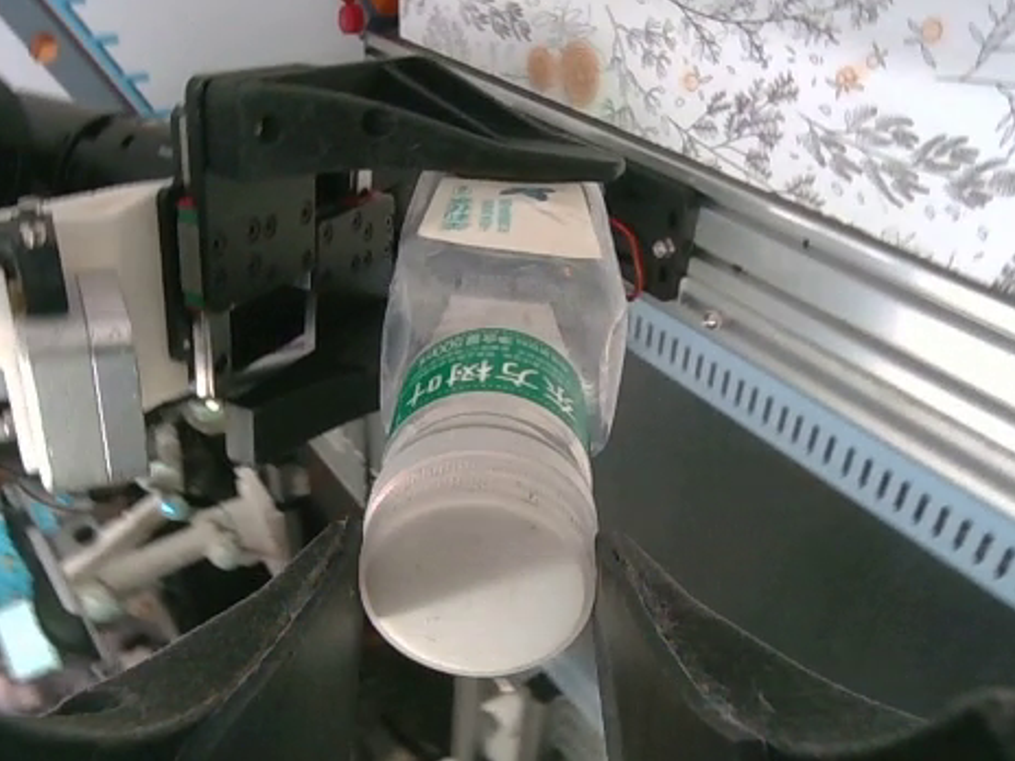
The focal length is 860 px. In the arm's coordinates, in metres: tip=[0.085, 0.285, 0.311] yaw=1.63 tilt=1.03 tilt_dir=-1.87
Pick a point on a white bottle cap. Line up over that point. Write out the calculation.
White bottle cap: at (477, 565)
Going straight down, the gripper lands at: (479, 540)
Gap right in the image ≈ 0.009 m
Gap up in the image ≈ 0.004 m
Image right, in the arm's axes = (cos(yaw), sin(yaw)) = (cos(1.63), sin(1.63)) = (-0.059, 0.998)
Image up, in the arm's axes = (-sin(yaw), cos(yaw)) = (-0.998, -0.059)
Move = gap right × image right + gap up × image up = 0.009 × (-0.059, 0.998) + 0.004 × (-0.998, -0.059) = (-0.005, 0.009) m
Target = tip + move = (0.085, 0.285) + (-0.005, 0.009) = (0.080, 0.294) m
Length of the move = √((-0.005)² + 0.009²) = 0.010 m
Lined up already (within 0.02 m)? 0.010 < 0.02, so yes
